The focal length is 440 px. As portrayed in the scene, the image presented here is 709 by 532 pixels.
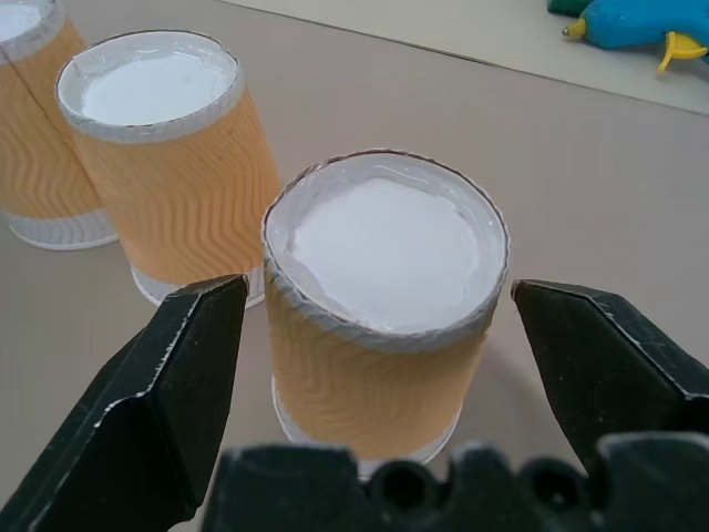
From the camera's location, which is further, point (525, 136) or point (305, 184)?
point (525, 136)

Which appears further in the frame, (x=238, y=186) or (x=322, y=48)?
(x=322, y=48)

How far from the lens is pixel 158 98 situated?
0.416 ft

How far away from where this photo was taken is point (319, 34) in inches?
12.54

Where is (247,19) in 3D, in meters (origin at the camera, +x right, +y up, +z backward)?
(-0.079, 0.184, -0.329)

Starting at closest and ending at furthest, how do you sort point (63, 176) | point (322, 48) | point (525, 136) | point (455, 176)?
point (455, 176) → point (63, 176) → point (525, 136) → point (322, 48)

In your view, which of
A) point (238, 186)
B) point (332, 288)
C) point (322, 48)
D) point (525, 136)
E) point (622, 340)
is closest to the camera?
point (622, 340)

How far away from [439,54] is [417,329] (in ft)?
0.909

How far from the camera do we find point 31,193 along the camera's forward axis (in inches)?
7.06

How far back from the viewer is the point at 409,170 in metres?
0.113

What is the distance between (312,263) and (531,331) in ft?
0.171

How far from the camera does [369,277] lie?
0.301 feet

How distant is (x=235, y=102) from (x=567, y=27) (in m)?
0.282

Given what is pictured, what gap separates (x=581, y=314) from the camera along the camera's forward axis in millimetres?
78

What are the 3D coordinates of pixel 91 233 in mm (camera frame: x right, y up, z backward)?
(-118, 13, -197)

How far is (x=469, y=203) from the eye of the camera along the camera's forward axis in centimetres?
10.6

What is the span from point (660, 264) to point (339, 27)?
0.263 meters

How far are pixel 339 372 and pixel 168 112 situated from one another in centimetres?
8.7

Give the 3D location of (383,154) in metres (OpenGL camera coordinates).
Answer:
(0.008, 0.028, -0.115)

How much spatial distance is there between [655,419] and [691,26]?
32.4cm

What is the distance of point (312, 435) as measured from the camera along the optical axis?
0.123 m

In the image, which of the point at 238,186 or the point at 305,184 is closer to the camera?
the point at 305,184

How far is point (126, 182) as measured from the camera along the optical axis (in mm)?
135
